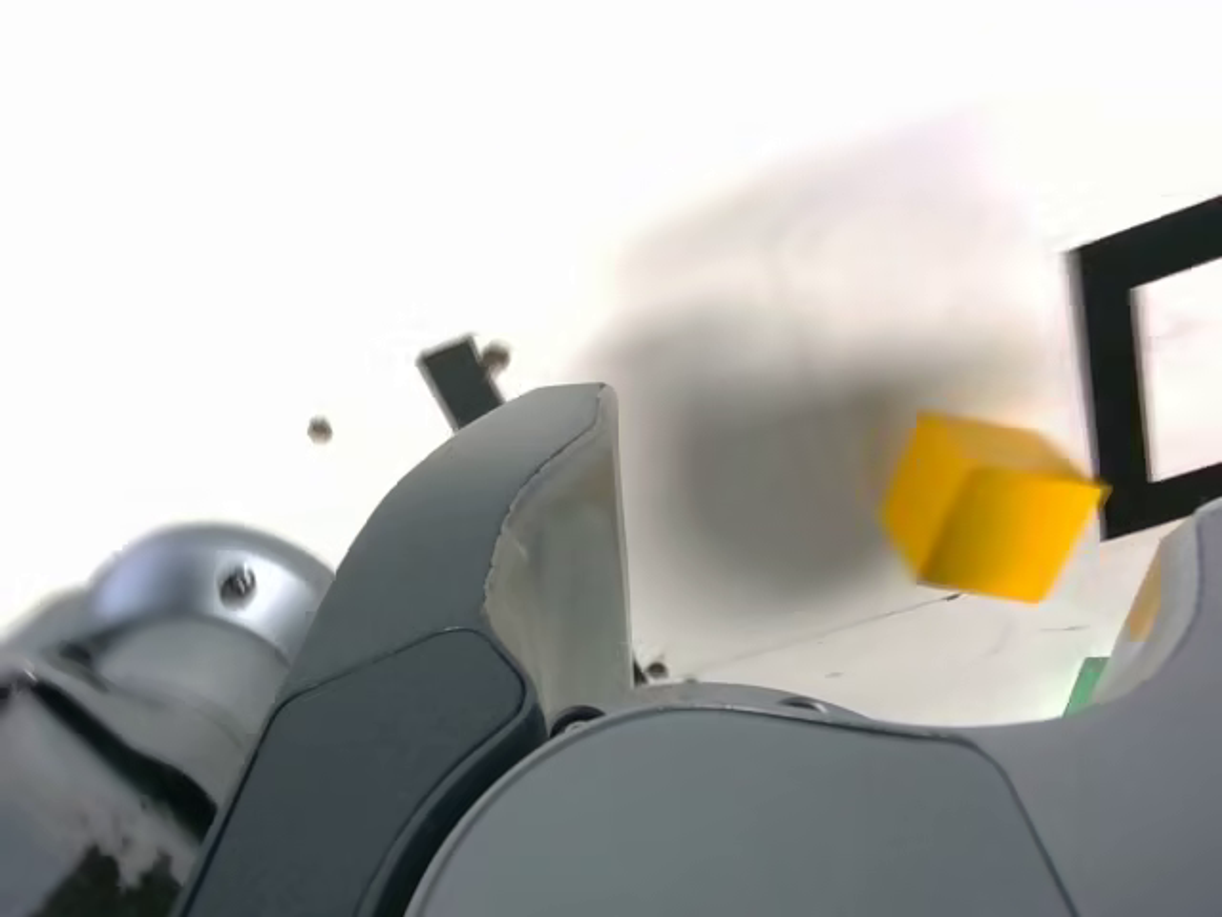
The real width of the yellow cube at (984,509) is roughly 6 cm.
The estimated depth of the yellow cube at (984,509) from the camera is 21 cm.
